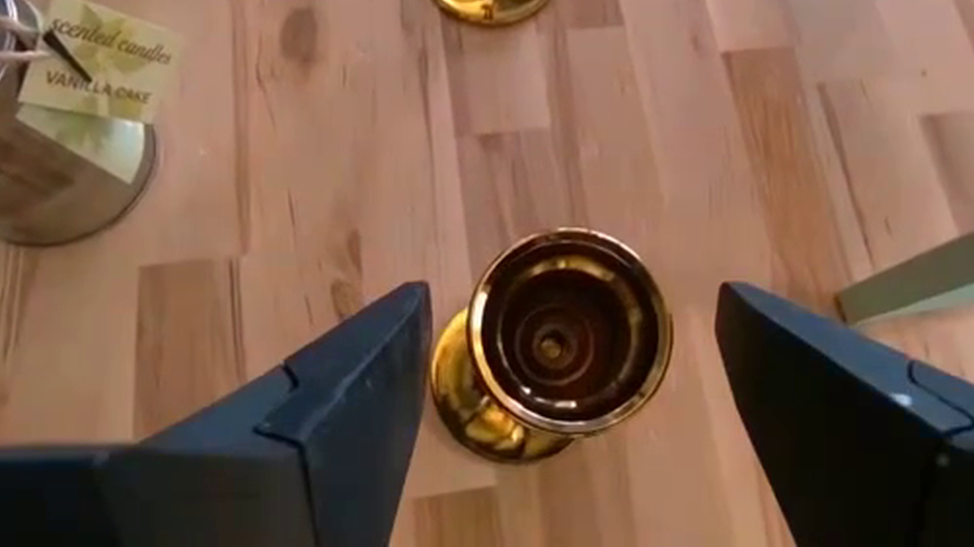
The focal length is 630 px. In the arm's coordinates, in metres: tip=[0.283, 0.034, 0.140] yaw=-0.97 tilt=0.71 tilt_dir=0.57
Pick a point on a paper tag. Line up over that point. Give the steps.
Paper tag: pixel (96, 57)
Going straight down, the gripper lands at: (542, 373)
Offset right in the image ≈ -0.149 m
Offset up in the image ≈ 0.092 m
Image right, in the arm's axes = (cos(yaw), sin(yaw)) = (cos(-0.97), sin(-0.97)) = (0.565, -0.825)
Image up, in the arm's axes = (-sin(yaw), cos(yaw)) = (0.825, 0.565)
Move = offset right · image right + offset up · image up = -0.149 · (0.565, -0.825) + 0.092 · (0.825, 0.565) = (-0.008, 0.175) m
Target = tip + move = (0.283, 0.034) + (-0.008, 0.175) = (0.275, 0.209) m
Distance to move = √((-0.008)² + 0.175²) = 0.175 m
Lined up already (within 0.02 m)? 0.175 ≥ 0.02, so no
